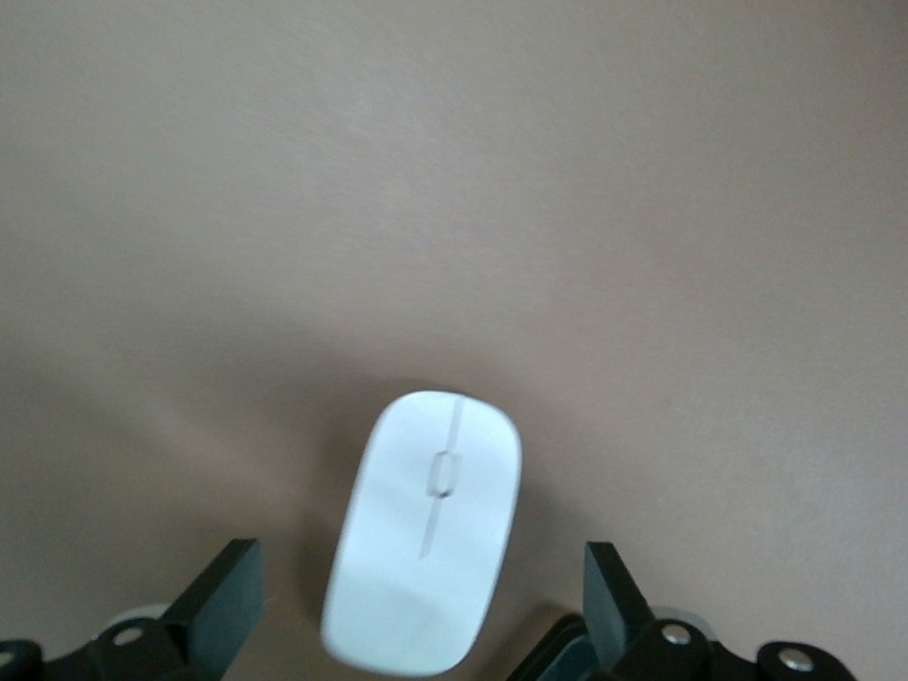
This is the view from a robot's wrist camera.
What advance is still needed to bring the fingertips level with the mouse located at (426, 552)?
approx. 40 mm

